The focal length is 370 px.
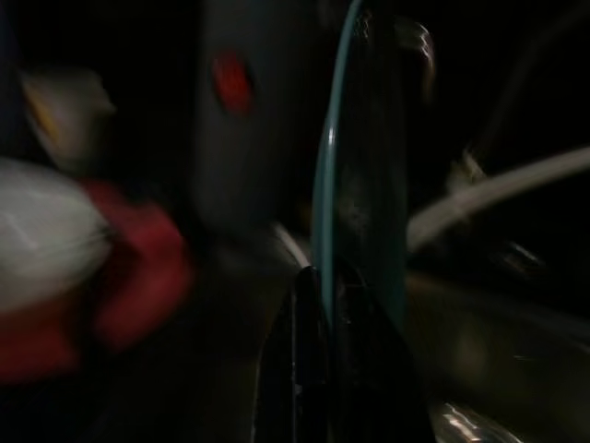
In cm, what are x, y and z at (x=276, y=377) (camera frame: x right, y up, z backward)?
(-0.3, -3.0, -6.8)

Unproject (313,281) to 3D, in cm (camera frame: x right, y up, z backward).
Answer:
(0.5, -1.6, -9.1)

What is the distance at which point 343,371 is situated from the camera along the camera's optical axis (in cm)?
6.8

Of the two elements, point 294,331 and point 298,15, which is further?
point 298,15

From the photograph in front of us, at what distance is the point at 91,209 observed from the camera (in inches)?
9.72

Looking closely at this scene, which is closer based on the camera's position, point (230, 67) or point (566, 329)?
point (230, 67)

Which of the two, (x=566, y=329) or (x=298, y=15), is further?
(x=566, y=329)

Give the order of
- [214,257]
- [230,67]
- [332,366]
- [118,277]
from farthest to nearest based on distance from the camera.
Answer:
1. [214,257]
2. [230,67]
3. [118,277]
4. [332,366]

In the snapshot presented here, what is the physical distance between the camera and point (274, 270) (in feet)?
1.285

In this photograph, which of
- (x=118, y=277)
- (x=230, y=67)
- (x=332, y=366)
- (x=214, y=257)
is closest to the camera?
(x=332, y=366)

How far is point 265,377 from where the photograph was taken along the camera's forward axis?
0.225 feet

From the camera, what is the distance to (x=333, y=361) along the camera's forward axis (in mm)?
74

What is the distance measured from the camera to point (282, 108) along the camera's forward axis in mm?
337

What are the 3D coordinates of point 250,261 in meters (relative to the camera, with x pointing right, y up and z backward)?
(-0.045, -0.049, -0.392)

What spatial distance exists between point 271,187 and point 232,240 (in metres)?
0.070

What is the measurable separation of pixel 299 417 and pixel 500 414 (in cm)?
48.6

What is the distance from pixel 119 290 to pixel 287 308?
0.687ft

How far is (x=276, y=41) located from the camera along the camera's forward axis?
0.308m

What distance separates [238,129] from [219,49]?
0.069m

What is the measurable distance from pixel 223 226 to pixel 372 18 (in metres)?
0.279

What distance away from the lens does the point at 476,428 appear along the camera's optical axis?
0.437 meters

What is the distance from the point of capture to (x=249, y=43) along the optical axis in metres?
0.312

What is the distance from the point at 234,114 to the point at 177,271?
151 millimetres
